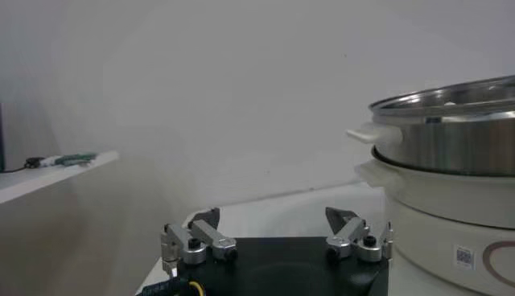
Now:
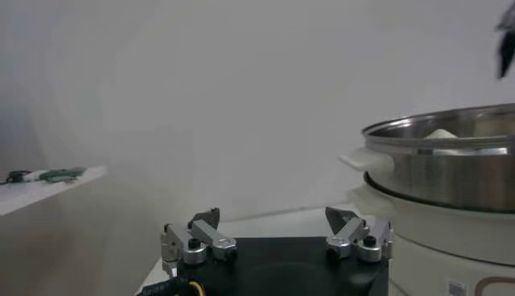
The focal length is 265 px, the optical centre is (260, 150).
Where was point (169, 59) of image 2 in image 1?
[174, 43]
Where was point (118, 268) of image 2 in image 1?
[133, 250]
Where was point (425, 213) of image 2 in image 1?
[433, 182]
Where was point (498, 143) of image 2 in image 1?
[508, 106]
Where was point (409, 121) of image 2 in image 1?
[418, 97]
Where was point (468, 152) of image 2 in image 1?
[478, 117]
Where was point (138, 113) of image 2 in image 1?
[145, 98]
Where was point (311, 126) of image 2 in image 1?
[318, 106]
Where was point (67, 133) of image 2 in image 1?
[78, 120]
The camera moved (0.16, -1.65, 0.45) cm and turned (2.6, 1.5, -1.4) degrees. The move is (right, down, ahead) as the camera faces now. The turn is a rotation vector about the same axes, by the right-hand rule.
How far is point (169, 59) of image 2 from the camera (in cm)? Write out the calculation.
In image 1: (174, 43)
Lens distortion: small
Without the rotation = (174, 43) rotated by (-2.6, -1.5, 1.4) degrees = (170, 54)
Shift in y = 54 - 59 = -5 px, too small to triangulate
Depth by eye ≈ 65.1 cm
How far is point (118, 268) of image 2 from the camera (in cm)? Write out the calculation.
In image 1: (133, 250)
Lens distortion: small
Without the rotation = (133, 250) rotated by (-2.6, -1.5, 1.4) degrees = (119, 262)
Shift in y = 262 - 268 = -6 px, too small to triangulate
Depth by eye ≈ 74.9 cm
